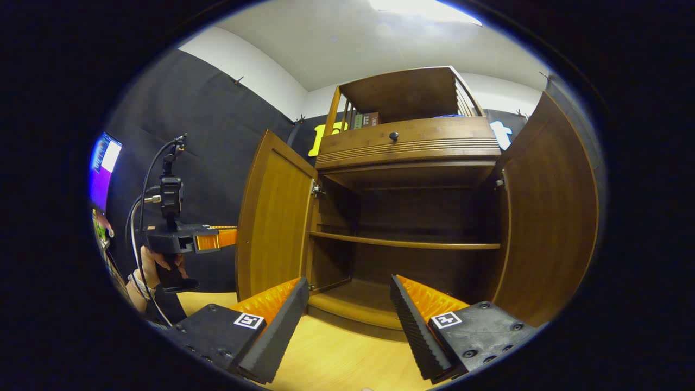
the point at (353, 162) camera distance ... 51.0 cm
the point at (374, 107) camera distance ... 85.2 cm
the point at (341, 196) camera distance ... 72.4 cm
the point at (262, 87) camera distance ... 133.9 cm
the point at (470, 296) camera distance ... 43.7 cm
